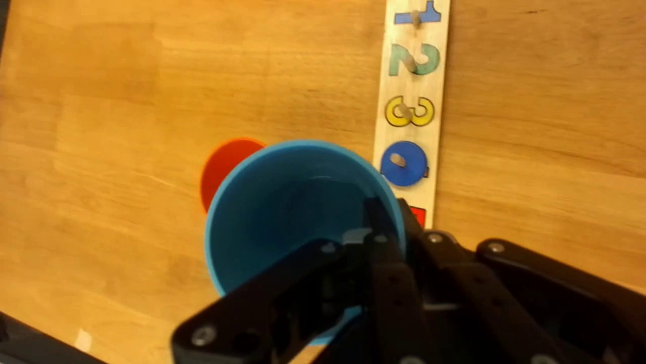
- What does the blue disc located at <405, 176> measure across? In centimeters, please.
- around 3.8 centimeters
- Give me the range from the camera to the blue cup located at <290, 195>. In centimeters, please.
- around 20.3 centimeters
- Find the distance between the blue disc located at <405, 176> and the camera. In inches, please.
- around 12.1 inches
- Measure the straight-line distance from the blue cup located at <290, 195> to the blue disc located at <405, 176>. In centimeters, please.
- around 13.5 centimeters
